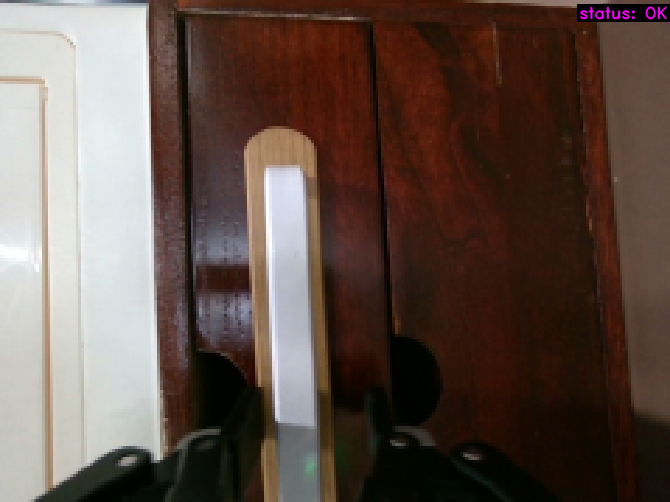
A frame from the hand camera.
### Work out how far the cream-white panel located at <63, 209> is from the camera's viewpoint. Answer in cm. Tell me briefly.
Approximately 15.9 centimeters.

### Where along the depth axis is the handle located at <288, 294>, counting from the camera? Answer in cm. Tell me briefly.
Looks like 13.5 centimeters.

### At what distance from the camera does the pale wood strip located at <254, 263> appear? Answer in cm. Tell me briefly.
I'd say 16.2 centimeters.

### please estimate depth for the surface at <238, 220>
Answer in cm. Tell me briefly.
Looks like 16.6 centimeters.

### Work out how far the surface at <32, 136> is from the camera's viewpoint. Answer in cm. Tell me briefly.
Roughly 15.9 centimeters.

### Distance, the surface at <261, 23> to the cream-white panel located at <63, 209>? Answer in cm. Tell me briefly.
I'd say 11.1 centimeters.

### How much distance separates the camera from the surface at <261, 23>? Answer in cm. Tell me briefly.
Looks like 17.1 centimeters.

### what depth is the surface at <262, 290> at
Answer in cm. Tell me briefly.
Depth: 16.1 centimeters.

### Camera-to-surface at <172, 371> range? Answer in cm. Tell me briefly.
The surface at <172, 371> sits about 16.0 centimeters away.

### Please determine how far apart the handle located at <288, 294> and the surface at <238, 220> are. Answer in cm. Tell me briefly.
roughly 4.8 centimeters

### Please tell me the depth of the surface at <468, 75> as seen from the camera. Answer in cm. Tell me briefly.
Its depth is about 18.1 centimeters.

